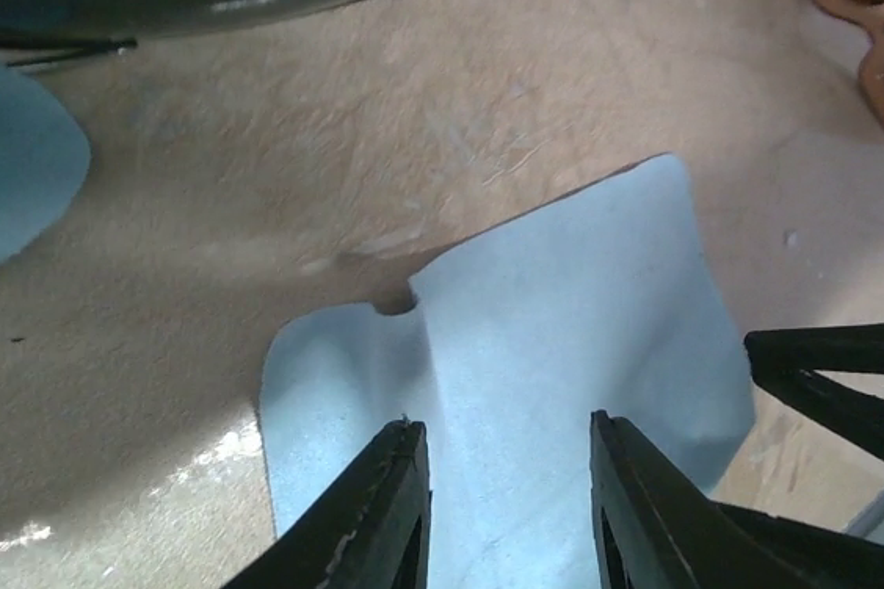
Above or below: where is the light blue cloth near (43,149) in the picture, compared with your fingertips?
above
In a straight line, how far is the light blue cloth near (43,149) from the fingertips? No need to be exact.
8 centimetres
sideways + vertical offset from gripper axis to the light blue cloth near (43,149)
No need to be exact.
left by 7 centimetres, then up by 5 centimetres
